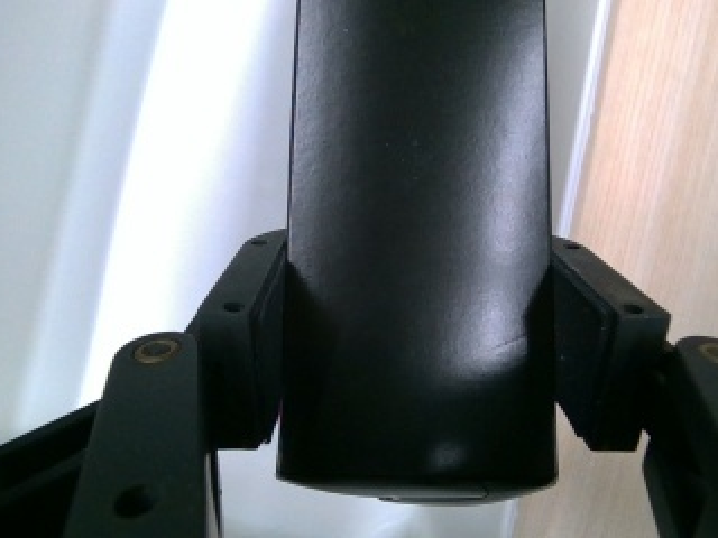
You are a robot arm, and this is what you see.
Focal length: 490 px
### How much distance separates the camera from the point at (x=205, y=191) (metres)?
0.205

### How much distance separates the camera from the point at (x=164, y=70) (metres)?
0.209

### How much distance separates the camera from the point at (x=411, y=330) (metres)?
0.092

